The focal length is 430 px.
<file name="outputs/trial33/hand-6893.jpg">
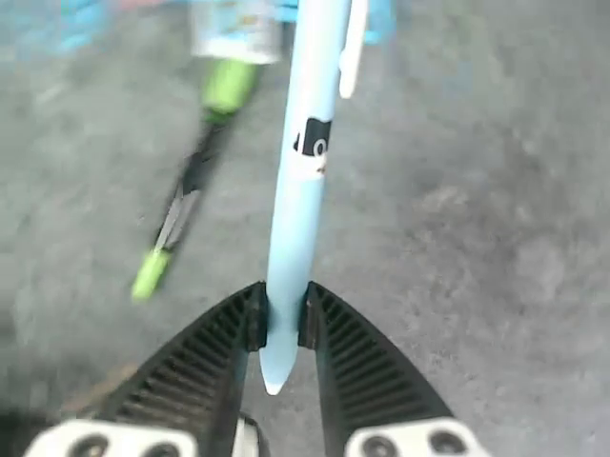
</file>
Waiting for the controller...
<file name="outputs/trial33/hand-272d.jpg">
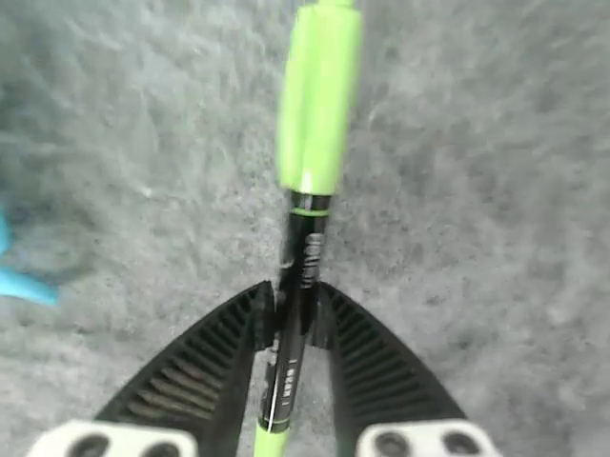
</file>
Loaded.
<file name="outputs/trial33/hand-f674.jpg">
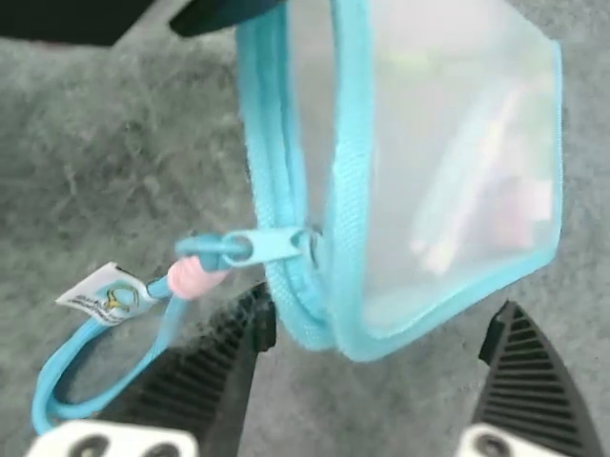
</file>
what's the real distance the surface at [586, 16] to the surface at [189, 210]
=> I get 290 mm.
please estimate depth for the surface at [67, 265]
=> Estimated at 182 mm.
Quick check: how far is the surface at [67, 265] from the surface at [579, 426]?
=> About 186 mm apart.
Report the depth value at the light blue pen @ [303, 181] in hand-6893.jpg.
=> It's 114 mm away.
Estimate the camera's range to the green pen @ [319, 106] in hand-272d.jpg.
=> The green pen @ [319, 106] in hand-272d.jpg sits about 112 mm away.
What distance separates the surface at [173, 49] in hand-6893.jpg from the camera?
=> It's roughly 187 mm from the lens.
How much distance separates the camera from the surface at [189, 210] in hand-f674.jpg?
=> It's 198 mm away.
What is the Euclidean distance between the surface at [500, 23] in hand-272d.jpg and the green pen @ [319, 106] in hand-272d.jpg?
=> Roughly 59 mm.
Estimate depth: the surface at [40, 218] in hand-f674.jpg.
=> It's 180 mm away.
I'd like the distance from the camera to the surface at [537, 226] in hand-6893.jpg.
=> Somewhere near 221 mm.
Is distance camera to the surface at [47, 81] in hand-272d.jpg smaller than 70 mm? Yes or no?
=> no
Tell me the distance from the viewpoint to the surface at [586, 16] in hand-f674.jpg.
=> 288 mm from the camera.
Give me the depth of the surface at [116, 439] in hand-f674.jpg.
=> The camera is 73 mm from the surface at [116, 439] in hand-f674.jpg.
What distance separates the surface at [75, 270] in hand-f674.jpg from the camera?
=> About 183 mm from the camera.
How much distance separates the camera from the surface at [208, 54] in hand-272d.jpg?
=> Depth: 123 mm.
